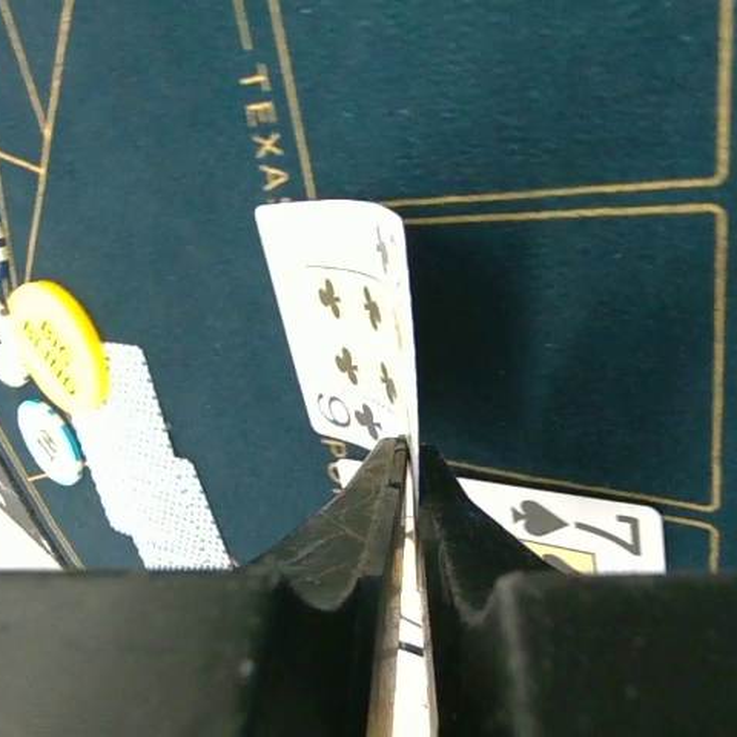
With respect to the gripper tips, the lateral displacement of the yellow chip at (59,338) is 13 cm left.
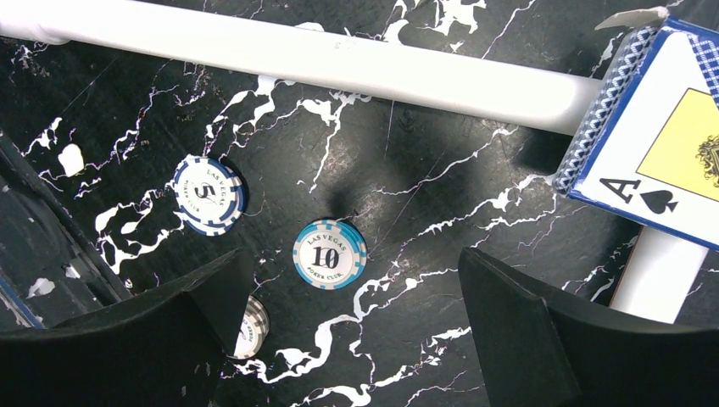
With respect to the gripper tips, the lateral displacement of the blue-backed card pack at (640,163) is 10 cm right.
